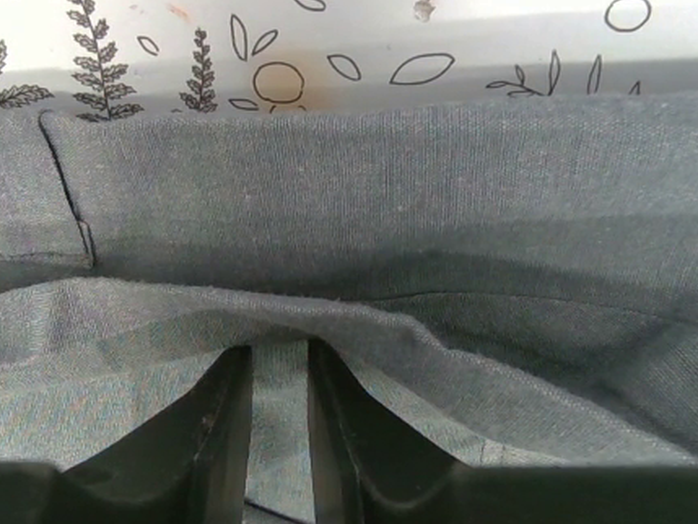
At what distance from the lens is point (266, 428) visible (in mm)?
163

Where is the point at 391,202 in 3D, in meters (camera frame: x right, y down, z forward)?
(0.007, -0.011, 0.118)

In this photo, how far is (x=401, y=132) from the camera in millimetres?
110

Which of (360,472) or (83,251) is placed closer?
(360,472)

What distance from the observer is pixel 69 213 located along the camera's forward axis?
0.402ft

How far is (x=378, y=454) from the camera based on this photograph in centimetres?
8.3

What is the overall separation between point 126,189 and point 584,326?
0.317 feet

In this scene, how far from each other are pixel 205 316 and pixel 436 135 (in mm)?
59

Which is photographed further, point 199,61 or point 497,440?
point 497,440

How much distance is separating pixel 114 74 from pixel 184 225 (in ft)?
0.10

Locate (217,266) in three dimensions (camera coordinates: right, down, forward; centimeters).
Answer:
(-2.7, 0.1, 13.1)

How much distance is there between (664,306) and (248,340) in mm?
86

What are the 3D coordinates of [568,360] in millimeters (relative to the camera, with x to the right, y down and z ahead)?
(47, 21, 143)

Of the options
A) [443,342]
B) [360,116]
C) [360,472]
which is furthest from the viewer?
[443,342]

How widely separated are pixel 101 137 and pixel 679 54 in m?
0.10

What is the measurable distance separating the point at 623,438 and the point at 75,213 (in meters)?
0.12

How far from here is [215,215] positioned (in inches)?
4.80

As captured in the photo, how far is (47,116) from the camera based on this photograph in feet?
0.36

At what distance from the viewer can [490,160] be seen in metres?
0.11

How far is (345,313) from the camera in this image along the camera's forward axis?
0.13m

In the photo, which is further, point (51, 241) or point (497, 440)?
point (497, 440)

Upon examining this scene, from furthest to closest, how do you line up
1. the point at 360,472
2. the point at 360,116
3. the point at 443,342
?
the point at 443,342, the point at 360,116, the point at 360,472

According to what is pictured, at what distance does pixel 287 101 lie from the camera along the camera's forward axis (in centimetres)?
11.4
